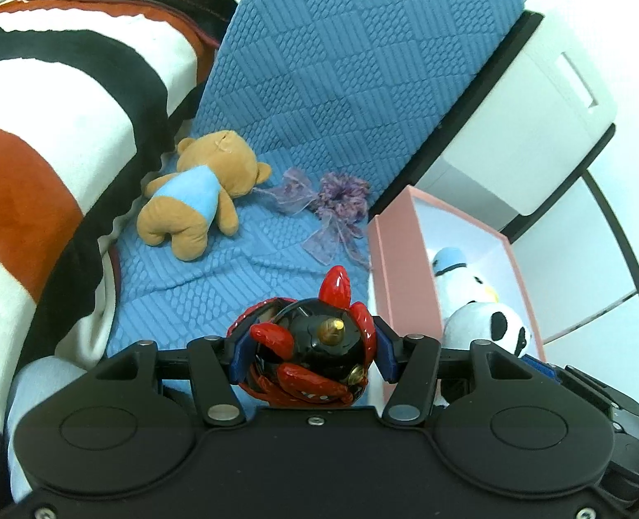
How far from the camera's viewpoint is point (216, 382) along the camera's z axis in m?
0.073

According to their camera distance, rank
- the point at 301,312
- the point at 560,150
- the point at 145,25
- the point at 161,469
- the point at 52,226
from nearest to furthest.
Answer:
the point at 161,469, the point at 301,312, the point at 52,226, the point at 145,25, the point at 560,150

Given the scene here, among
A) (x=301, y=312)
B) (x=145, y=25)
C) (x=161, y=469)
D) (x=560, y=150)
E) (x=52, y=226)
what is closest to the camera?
(x=161, y=469)

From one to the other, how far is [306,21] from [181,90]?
218 millimetres

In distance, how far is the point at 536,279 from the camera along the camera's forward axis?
0.556 meters

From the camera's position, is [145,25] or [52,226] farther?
[145,25]

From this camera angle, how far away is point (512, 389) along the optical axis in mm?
62

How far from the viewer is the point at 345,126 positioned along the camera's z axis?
1.416 feet

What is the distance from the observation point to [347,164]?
1.597 feet

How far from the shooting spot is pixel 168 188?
1.071 ft

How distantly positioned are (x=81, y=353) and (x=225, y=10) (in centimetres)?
53.6

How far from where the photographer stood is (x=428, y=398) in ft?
0.215

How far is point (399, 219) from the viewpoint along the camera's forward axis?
0.473 meters

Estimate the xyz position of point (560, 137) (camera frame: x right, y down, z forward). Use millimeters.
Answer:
(408, -202, 370)

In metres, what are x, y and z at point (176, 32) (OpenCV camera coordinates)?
(-0.214, -0.338, 0.330)

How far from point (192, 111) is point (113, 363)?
1.640ft

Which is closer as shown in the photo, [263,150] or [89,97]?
[89,97]

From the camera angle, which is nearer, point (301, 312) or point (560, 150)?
point (301, 312)

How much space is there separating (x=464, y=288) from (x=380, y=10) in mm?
399

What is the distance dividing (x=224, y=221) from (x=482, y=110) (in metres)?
0.387

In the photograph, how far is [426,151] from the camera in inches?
17.11

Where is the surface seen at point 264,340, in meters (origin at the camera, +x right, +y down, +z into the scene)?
(-0.021, 0.030, 0.112)

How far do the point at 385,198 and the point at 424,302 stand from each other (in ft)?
0.725
